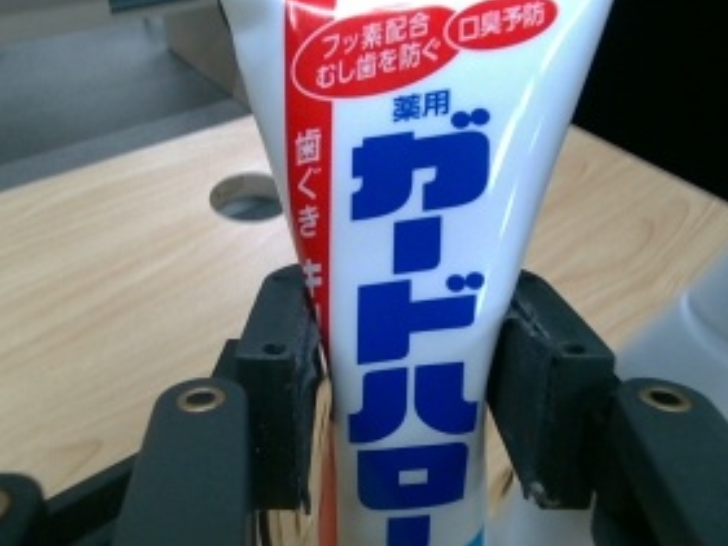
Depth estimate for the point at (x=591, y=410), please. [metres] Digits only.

0.075

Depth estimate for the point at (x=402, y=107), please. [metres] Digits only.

0.078

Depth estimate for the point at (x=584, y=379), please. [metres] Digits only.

0.074

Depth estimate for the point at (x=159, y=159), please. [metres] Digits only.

0.352

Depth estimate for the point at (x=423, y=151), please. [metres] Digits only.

0.079

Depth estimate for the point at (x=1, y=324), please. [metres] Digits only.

0.247

